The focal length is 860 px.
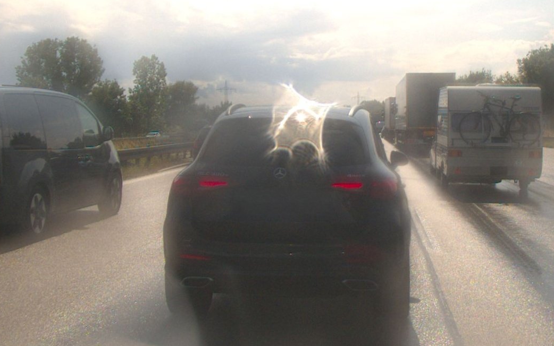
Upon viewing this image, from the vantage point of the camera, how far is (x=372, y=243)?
5806 mm

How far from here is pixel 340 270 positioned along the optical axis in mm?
5796

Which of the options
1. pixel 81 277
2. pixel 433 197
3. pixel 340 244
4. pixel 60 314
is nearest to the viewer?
pixel 340 244

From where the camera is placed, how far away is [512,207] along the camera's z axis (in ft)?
52.4

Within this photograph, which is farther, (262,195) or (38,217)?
(38,217)

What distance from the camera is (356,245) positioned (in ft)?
19.2

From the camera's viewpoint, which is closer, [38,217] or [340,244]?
[340,244]

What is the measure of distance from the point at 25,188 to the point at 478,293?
5.93 metres

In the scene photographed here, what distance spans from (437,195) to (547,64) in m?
61.7

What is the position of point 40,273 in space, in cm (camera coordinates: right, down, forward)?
(-238, 96, 893)

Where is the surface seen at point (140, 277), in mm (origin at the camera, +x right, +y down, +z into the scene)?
(-1366, 996, 8836)

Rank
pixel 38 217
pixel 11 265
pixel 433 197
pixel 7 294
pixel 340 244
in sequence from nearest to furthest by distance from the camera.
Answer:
pixel 340 244 < pixel 7 294 < pixel 11 265 < pixel 38 217 < pixel 433 197

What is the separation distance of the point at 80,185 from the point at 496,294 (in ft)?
23.6

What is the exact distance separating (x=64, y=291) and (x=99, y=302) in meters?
0.62

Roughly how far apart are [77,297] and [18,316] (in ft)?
2.69

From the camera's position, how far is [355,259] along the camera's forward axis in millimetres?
5785

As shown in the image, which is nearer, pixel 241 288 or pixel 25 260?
pixel 241 288

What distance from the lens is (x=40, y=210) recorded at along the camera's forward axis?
1154cm

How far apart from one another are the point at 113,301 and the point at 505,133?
13079 mm

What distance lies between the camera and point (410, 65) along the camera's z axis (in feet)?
143

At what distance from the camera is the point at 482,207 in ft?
62.5

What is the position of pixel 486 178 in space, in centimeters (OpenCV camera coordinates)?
(480, 13, 1942)

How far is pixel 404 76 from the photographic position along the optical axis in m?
43.6
